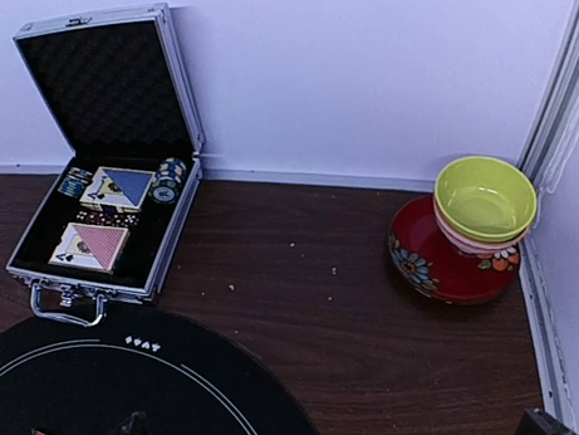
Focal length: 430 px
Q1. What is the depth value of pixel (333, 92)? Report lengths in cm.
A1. Roughly 47.7 centimeters

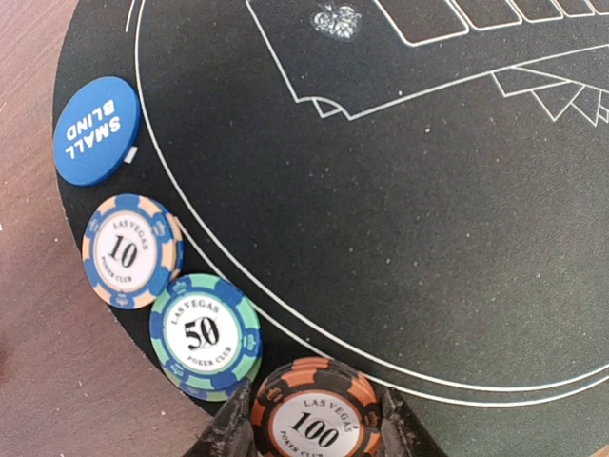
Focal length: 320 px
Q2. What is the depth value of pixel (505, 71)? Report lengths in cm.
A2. Roughly 10.4 centimeters

